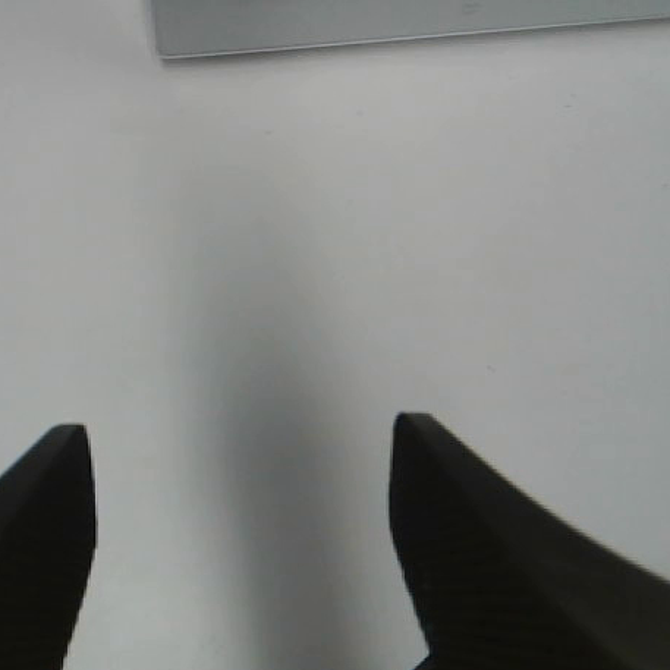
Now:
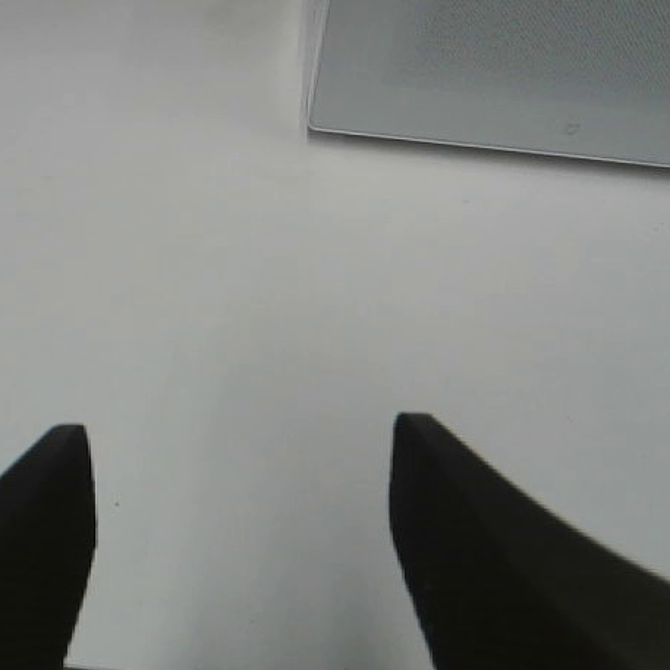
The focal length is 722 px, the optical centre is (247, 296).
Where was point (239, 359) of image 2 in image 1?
[144, 387]
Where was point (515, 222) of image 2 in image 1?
[413, 134]
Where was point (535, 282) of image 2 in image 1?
[439, 212]
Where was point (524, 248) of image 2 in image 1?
[425, 169]
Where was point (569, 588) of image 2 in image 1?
on the gripper
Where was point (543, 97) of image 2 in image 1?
out of view
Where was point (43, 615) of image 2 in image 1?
on the gripper
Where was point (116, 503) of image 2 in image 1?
hidden
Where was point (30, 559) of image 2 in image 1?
on the gripper
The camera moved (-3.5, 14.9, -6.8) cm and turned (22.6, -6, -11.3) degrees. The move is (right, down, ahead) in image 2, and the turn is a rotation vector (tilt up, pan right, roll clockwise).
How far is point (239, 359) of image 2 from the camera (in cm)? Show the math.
Match in image 1: (144, 387)
Lens distortion: small
Corrected for the turn = (144, 387) rotated by (-22.6, 6, 11.3) degrees = (164, 686)
Shift in y = 686 − 359 = 327 px
Pixels from centre = 686 − 296 = 390 px
Depth = (focal length × move down − pixels from centre × move ahead) / shift = (722 × 14.9 − 390 × (-6.8)) / 327 = (10757.8 − (-2652)) / 327 = 13409.8 / 327 = 41.0 cm
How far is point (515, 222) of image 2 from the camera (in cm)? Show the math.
Match in image 1: (413, 134)
Lens distortion: small
Corrected for the turn = (413, 134) rotated by (-22.6, 6, 11.3) degrees = (496, 465)
Shift in y = 465 − 222 = 243 px
Pixels from centre = 465 − 296 = 169 px
Depth = (focal length × move down − pixels from centre × move ahead) / shift = (722 × 14.9 − 169 × (-6.8)) / 243 = (10757.8 − (-1149.2)) / 243 = 11907 / 243 = 49.0 cm
